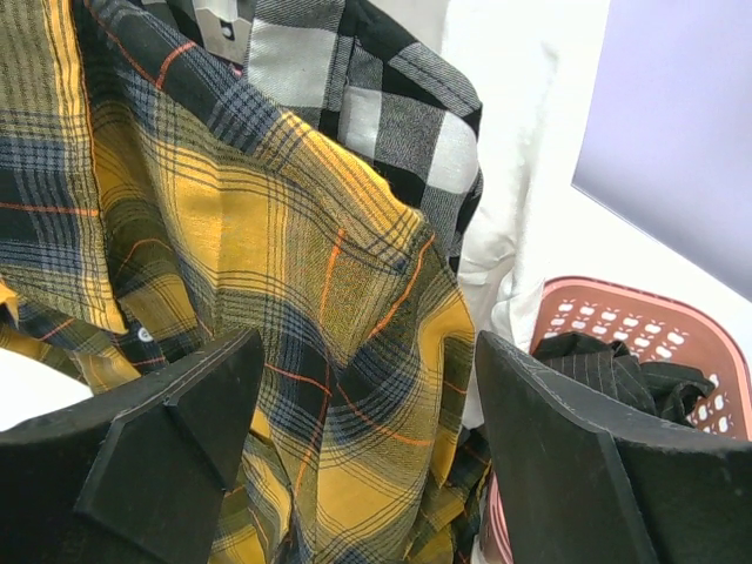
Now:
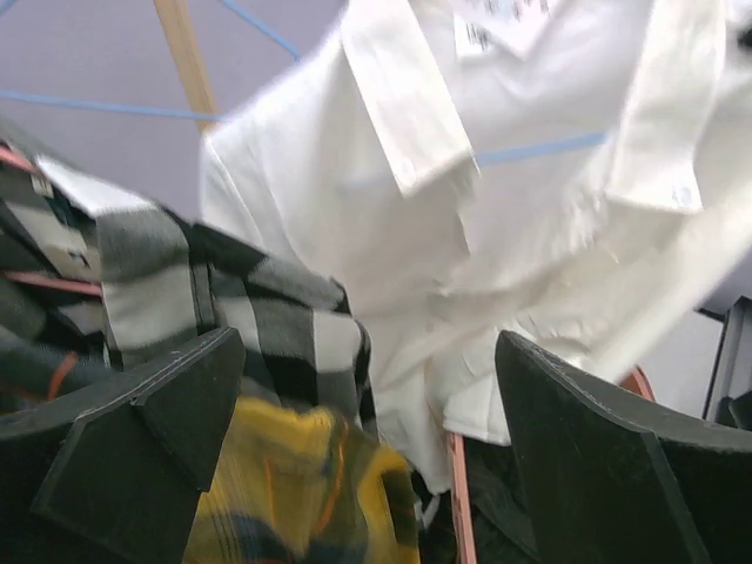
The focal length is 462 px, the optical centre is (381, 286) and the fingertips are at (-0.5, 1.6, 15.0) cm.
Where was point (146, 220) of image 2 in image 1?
out of view
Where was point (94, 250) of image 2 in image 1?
[244, 16]
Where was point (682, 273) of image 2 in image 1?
out of view
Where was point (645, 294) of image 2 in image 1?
out of view
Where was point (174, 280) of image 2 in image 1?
[318, 43]
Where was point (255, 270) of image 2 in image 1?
[400, 54]
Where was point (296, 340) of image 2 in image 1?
[414, 150]
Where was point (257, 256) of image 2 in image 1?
[407, 39]
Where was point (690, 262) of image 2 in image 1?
out of view
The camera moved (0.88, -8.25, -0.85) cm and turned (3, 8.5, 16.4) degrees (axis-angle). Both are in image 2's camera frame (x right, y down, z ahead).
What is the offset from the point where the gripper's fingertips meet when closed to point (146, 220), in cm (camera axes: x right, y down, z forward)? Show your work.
In image 1: out of view, so can't triangulate
Depth ≈ 20.1 cm
Right of the camera = (x − centre x) × depth ÷ focal length = (146 − 381) × 20.1 ÷ 462 = -10.2 cm
Down from the camera = (y − centre y) × depth ÷ focal length = (220 − 286) × 20.1 ÷ 462 = -2.9 cm
Offset = (right, down, depth) − fingertips = (-10.2, -2.9, 20.1) − (-0.5, 1.6, 15.0) = (-9.7, -4.5, 5.1) cm
Between the fingers? no
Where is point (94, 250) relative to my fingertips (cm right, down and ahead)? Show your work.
In image 1: (244, 16)
Lens distortion: small
Corrected for the turn = (244, 16) rotated by (-3, -8.5, -16.4) degrees = (99, 91)
Shift in y = 91 − 250 = -159 px
Pixels from centre = 91 − 286 = -195 px
Depth = (focal length × move down − pixels from centre × move ahead) ÷ shift = (462 × (-8.25) − (-195) × (-0.85)) ÷ (-159) = (-3811.5 − 165.75) ÷ (-159) = -3977.25 ÷ (-159) = 25.0 cm
Right of the camera ≈ -15.7 cm
Down from the camera ≈ -2.0 cm
Offset = (right, down, depth) − fingertips = (-15.7, -2.0, 25.0) − (-0.5, 1.6, 15.0) = (-15.2, -3.6, 10.0) cm
Between the fingers? no
